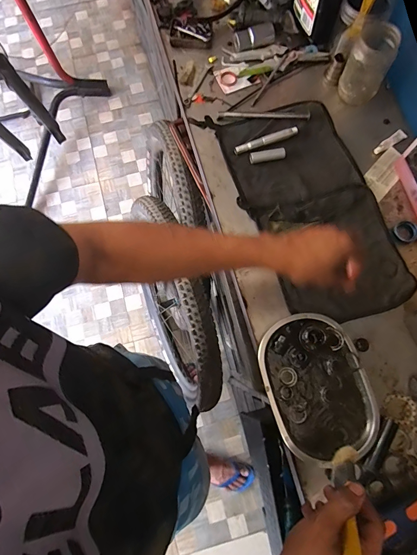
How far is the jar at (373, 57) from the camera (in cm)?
60.8
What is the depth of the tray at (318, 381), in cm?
51.2
